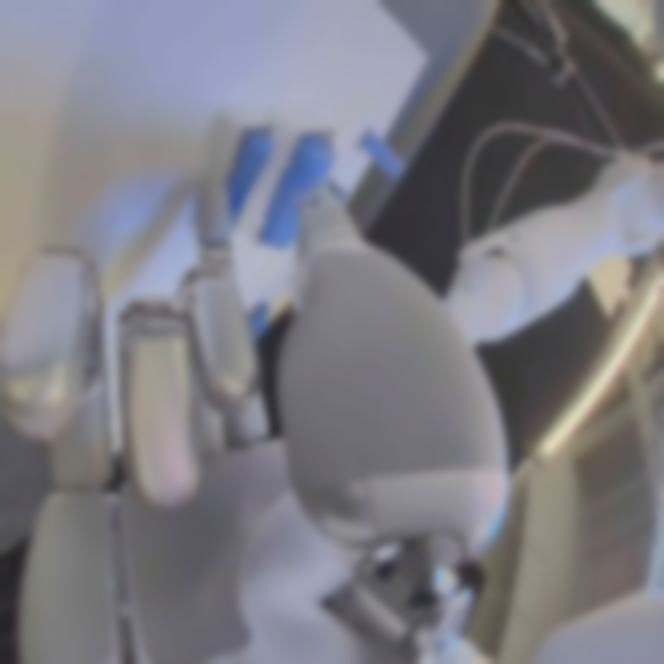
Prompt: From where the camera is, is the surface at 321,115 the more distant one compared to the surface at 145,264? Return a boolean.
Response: true

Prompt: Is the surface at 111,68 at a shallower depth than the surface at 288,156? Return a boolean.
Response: true

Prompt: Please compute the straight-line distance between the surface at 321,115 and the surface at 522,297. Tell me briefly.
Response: ~32.3 centimetres

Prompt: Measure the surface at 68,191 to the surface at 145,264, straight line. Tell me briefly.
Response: Close to 5.8 centimetres.

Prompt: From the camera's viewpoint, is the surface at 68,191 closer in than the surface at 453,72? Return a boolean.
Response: true

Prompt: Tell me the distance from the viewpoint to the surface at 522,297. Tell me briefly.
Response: That's 34.5 centimetres.

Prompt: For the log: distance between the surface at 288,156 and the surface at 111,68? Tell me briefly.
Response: Somewhere around 9.3 centimetres.

